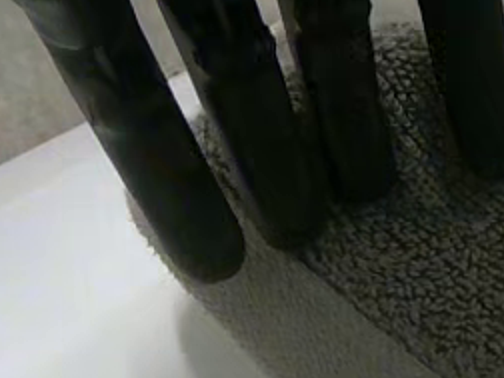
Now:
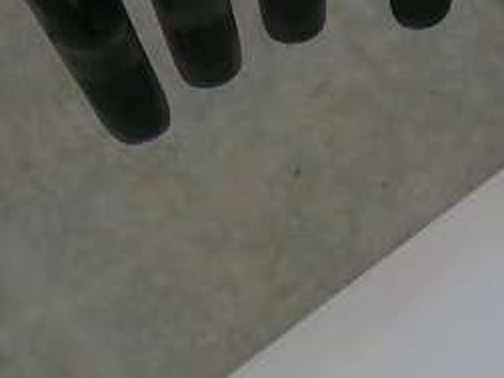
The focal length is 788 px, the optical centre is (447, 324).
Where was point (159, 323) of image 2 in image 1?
out of view
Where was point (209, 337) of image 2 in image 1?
out of view
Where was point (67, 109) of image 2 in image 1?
out of view
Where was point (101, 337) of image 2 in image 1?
out of view
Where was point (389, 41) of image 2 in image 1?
out of view
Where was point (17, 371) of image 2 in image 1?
out of view
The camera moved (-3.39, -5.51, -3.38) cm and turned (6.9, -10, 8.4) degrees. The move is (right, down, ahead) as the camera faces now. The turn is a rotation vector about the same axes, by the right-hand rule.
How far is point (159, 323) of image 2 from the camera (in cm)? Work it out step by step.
Same point in image 1: out of view, so can't triangulate
Depth by eye ≈ 63.3 cm
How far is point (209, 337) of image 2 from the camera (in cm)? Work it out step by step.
Same point in image 1: out of view, so can't triangulate
Depth by eye ≈ 64.7 cm
